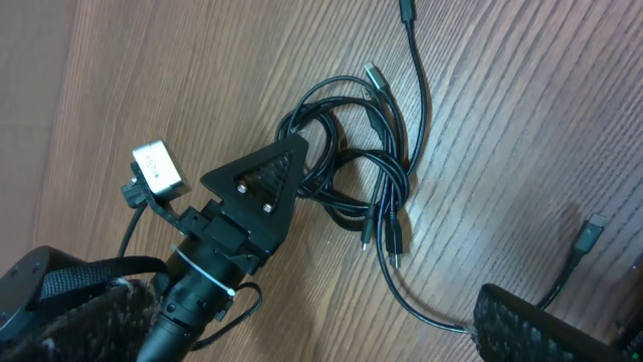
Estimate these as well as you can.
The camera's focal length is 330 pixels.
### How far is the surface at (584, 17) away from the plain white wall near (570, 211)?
No plain white wall in view, so I can't say.

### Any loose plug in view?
yes

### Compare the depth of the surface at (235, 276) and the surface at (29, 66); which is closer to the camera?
The surface at (235, 276) is in front.

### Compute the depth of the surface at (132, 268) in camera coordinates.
Maybe 8.3 inches.

